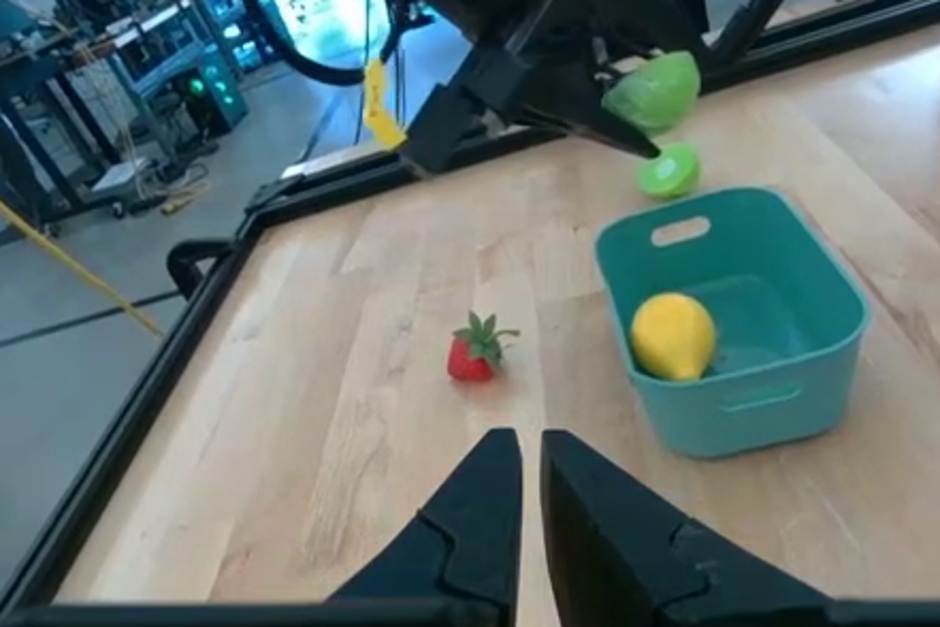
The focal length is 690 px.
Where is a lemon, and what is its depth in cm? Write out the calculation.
Location: (670, 327)
Edge pixels: (631, 323), (712, 350)
Apparent size = √((712 − 631)² + (350 − 323)²) = 85 px
True size ≈ 4.2 cm
Depth = focal length × true size ÷ apparent size = 690 × 4.2 ÷ 85 = 34.1 cm
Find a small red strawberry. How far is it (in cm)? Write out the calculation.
Location: (476, 348)
Edge pixels: (458, 378), (495, 321)
Apparent size = √((495 − 458)² + (378 − 321)²) = 68 px
True size ≈ 4.2 cm
Depth = focal length × true size ÷ apparent size = 690 × 4.2 ÷ 68 = 42.6 cm
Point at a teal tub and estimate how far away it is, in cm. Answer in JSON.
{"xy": [723, 246], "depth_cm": 40.5}
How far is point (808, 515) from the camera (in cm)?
28.4
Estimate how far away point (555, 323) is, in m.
0.45
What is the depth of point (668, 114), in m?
0.30
